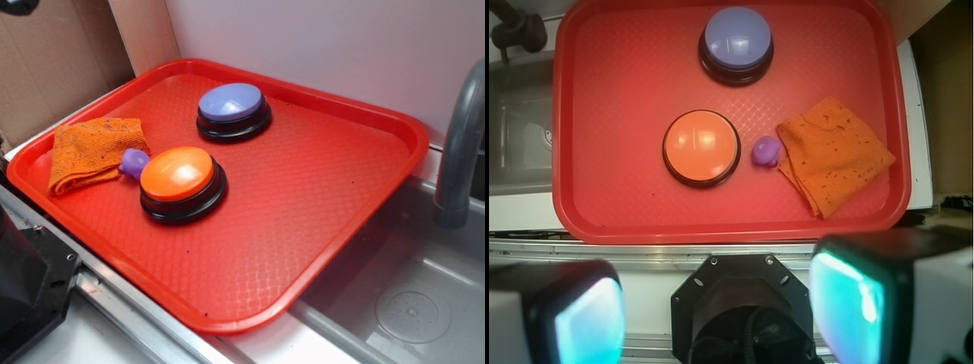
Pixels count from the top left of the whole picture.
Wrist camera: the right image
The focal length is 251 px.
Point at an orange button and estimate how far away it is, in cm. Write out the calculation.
Pixel: (701, 146)
Edges: (663, 149), (740, 149)
Size in the image = 740 − 663 = 77 px
Real size ≈ 7.9 cm
Distance from the camera = focal length × real size / size in the image = 251 × 7.9 / 77 = 25.8 cm
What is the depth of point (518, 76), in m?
0.28
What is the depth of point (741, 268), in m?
0.26
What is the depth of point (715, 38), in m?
0.26
